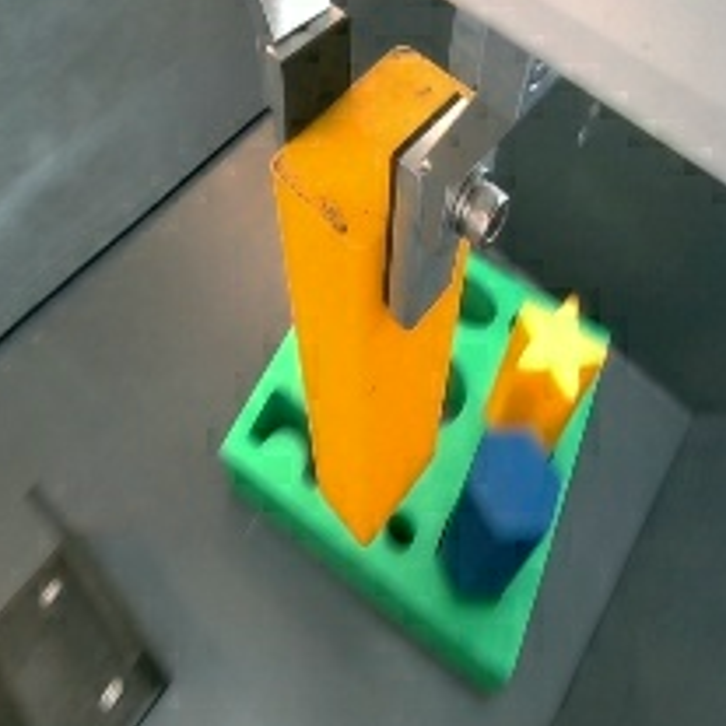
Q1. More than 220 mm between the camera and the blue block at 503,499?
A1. yes

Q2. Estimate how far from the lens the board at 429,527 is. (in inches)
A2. 15.2 in

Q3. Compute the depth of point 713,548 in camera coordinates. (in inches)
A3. 15.6 in

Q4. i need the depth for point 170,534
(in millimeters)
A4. 424 mm

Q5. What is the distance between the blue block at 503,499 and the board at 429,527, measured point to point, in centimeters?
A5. 10.6 cm

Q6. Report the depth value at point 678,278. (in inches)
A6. 18.0 in

